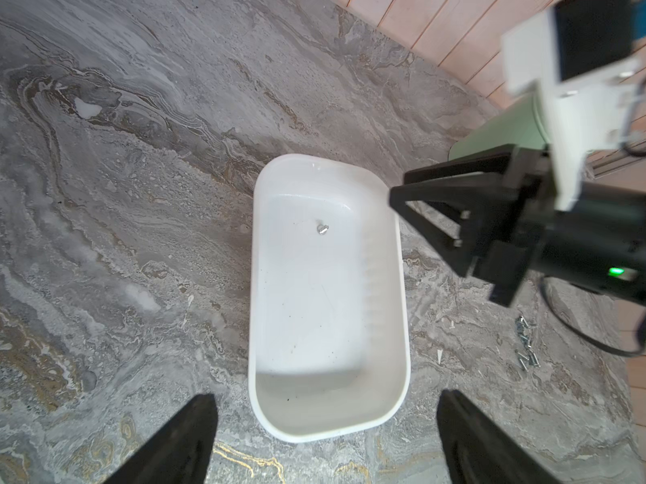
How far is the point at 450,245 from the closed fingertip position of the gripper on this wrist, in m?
0.12

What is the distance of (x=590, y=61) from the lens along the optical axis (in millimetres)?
108

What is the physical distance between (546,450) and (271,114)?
0.61m

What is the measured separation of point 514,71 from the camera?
0.11m

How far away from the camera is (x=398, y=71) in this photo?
0.45 metres

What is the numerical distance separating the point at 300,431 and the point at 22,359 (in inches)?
8.68

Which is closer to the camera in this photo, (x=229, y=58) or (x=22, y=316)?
(x=22, y=316)

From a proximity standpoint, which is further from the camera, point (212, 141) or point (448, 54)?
point (448, 54)

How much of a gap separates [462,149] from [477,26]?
0.20 meters

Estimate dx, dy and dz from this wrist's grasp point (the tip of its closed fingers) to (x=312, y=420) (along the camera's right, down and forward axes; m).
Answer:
(-0.011, 0.098, 0.147)

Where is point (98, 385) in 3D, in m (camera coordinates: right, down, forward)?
(-0.183, 0.110, 0.222)

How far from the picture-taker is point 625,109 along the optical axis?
12.5 centimetres

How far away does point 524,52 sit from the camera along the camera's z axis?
0.11 metres

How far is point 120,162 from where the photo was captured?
0.27 m

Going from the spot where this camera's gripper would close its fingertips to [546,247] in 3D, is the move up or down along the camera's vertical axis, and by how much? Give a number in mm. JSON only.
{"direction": "up", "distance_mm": 50}

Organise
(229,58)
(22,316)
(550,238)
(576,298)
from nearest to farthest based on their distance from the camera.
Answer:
(550,238), (22,316), (229,58), (576,298)

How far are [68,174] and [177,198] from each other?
0.286ft

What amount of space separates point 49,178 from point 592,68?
37.1 centimetres

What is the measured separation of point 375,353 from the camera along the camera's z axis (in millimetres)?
316

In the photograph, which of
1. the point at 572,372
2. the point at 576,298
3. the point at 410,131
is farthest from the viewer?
the point at 576,298

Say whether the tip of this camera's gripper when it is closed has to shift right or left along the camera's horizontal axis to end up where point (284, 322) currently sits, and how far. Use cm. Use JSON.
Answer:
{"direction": "left", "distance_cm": 4.3}

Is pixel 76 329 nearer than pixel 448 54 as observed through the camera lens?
Yes

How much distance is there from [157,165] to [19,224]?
0.370 feet

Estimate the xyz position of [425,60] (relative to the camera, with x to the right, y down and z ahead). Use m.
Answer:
(0.184, -0.303, 0.487)

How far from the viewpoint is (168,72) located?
0.991 feet

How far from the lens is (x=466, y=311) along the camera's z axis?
40.0 centimetres

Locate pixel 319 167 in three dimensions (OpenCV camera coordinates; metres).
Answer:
(-0.004, -0.073, 0.285)
